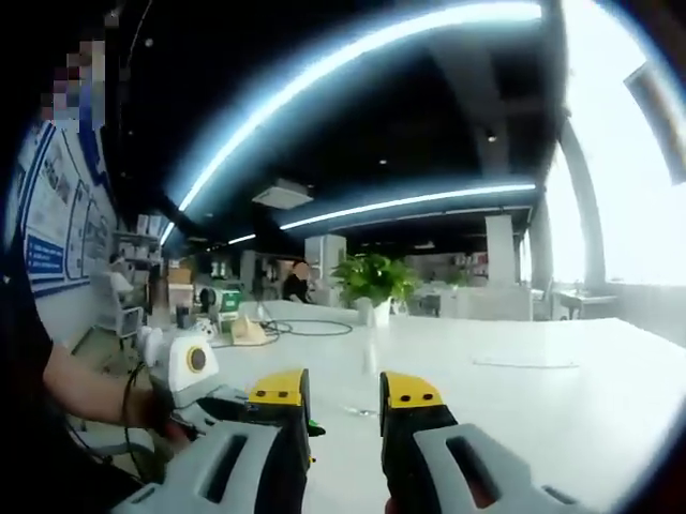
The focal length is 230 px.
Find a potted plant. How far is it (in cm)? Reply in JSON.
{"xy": [375, 278], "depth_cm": 90.2}
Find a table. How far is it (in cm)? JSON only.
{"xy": [515, 396], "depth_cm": 27.2}
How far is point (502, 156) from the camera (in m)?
2.43
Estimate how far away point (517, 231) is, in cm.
438.4
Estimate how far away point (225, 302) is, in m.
0.69
